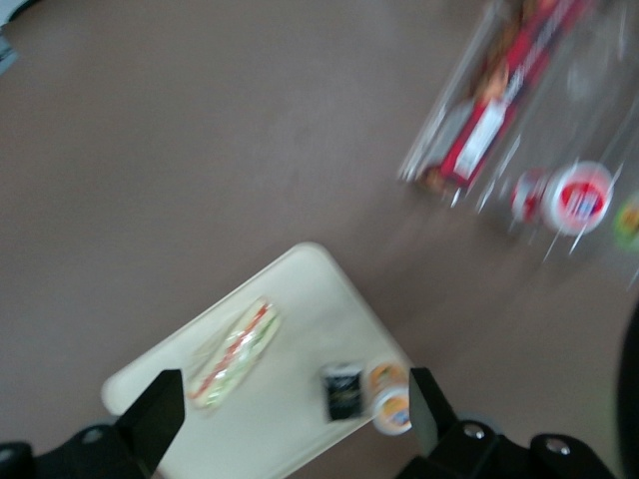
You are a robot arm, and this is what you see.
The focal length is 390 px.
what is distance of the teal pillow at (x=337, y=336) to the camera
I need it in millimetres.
not in this picture
How far is the spot at (x=489, y=361) from me, looking through this camera (millimetres)?
550 mm
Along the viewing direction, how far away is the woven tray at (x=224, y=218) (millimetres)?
no woven tray in this image
Is the gap between the camera and the tray at (x=289, y=419) smaller than 300 mm? (yes/no)
no
